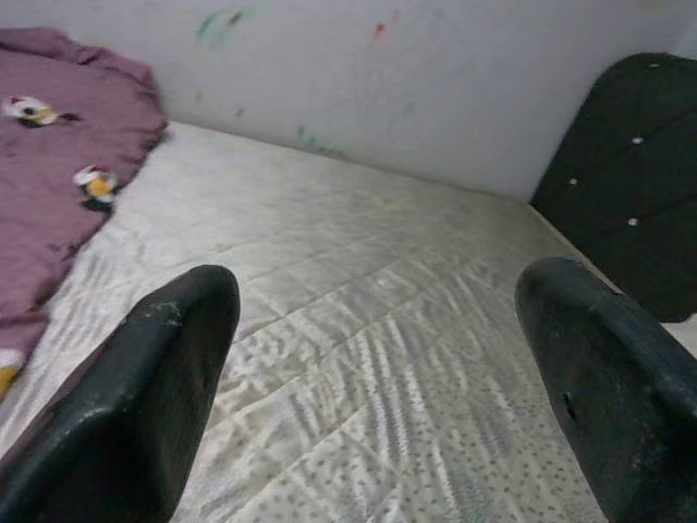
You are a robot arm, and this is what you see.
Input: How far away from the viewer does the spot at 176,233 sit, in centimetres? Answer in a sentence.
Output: Its depth is about 77 cm.
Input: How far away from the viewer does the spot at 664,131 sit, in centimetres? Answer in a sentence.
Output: Its depth is about 108 cm.
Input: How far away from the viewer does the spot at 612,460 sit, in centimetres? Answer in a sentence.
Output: Its depth is about 7 cm.
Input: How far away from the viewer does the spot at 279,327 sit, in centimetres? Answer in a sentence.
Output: Its depth is about 65 cm.
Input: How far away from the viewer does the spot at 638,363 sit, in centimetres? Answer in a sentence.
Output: Its depth is about 6 cm.
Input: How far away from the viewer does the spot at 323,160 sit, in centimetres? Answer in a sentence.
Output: Its depth is about 127 cm.
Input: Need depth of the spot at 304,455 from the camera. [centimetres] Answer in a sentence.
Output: The spot at 304,455 sits about 49 cm away.
